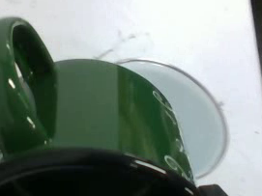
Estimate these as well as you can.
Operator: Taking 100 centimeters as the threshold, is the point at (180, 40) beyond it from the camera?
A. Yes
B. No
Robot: B
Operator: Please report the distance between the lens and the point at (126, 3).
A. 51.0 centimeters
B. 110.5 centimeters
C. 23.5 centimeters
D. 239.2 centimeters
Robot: A
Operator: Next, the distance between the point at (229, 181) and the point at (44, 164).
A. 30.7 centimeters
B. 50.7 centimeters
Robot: A
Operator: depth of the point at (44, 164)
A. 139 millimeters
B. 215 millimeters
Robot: A
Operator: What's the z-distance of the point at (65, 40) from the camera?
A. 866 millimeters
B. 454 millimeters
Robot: B
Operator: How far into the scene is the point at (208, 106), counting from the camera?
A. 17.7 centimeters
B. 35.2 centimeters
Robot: B
